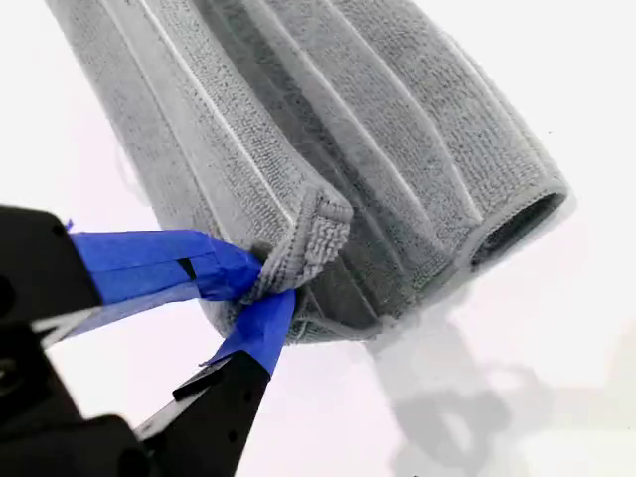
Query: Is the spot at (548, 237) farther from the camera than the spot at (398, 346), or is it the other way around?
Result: spot at (398, 346)
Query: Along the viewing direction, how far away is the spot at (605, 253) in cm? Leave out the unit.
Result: 16.1
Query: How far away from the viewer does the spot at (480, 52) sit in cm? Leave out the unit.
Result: 18.5
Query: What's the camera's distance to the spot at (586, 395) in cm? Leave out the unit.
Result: 16.6
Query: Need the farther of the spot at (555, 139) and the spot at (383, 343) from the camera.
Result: spot at (383, 343)
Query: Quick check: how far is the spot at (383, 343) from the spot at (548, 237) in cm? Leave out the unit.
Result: 8.5
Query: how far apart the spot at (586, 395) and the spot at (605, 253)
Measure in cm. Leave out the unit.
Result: 5.2
